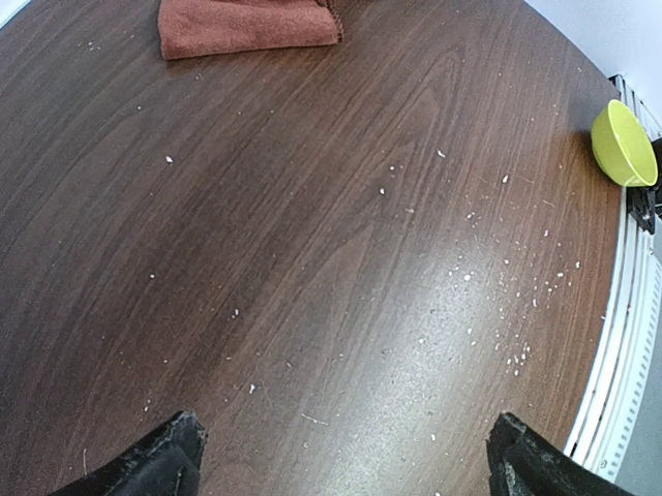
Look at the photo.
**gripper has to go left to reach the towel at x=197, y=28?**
yes

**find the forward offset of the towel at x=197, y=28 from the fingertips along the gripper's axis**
20.4 cm

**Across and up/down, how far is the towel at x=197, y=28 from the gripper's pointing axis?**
11.4 cm left, 16.1 cm up

